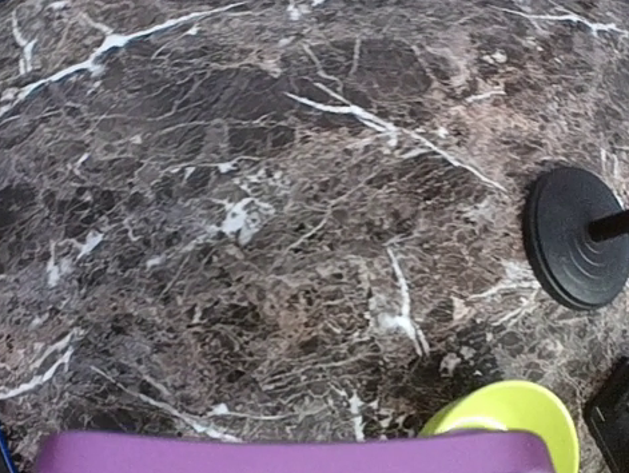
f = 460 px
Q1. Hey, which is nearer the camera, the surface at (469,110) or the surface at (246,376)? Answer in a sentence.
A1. The surface at (246,376) is the nearer one.

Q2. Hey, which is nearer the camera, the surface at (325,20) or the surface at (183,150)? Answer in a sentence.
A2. The surface at (183,150) is the nearer one.

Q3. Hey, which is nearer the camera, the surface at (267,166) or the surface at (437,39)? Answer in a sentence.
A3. The surface at (267,166) is the nearer one.

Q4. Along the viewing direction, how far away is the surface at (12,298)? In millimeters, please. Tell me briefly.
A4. Maybe 232 millimeters.

